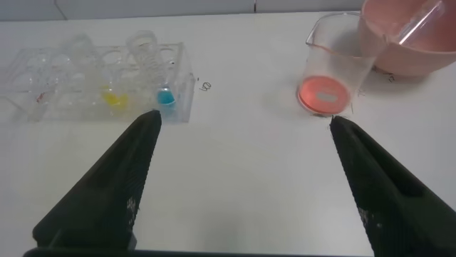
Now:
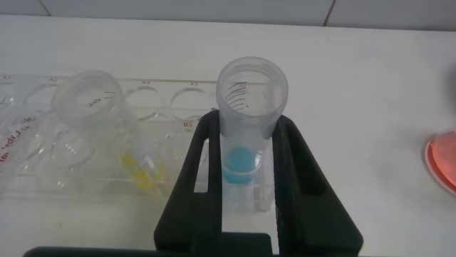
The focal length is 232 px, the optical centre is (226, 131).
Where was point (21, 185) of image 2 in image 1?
[50, 113]
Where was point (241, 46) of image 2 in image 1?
[192, 30]
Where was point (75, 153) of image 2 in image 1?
[80, 95]
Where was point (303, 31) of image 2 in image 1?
[237, 18]
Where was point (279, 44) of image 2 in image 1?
[218, 27]
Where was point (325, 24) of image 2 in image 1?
[255, 11]
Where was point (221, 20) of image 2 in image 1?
[181, 14]
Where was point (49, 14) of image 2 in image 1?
[65, 18]
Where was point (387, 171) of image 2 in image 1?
[269, 100]
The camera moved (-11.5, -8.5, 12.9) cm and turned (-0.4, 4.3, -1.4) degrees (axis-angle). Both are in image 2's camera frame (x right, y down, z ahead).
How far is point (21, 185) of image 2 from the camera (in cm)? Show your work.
In image 1: (50, 113)
Lens distortion: small
Corrected for the turn = (50, 113) rotated by (0.4, -4.3, 1.4) degrees = (21, 105)
Shift in y = 105 − 185 = -80 px
Pixels from centre = 105 − 131 = -26 px
Depth = (focal length × move down − pixels from centre × move ahead) ÷ shift = (232 × (-8.5) − (-26) × 12.9) ÷ (-80) = (-1972 − (-335.4)) ÷ (-80) = -1636.6 ÷ (-80) = 20.5 cm
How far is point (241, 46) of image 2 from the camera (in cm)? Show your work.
In image 1: (192, 30)
Lens distortion: small
Corrected for the turn = (192, 30) rotated by (0.4, -4.3, 1.4) degrees = (176, 26)
Shift in x = 176 − 241 = -65 px
Pixels from centre = 176 − 226 = -50 px
Depth = (focal length × move right − pixels from centre × move ahead) ÷ shift = (232 × (-11.5) − (-50) × 12.9) ÷ (-65) = (-2668 − (-645)) ÷ (-65) = -2023 ÷ (-65) = 31.1 cm
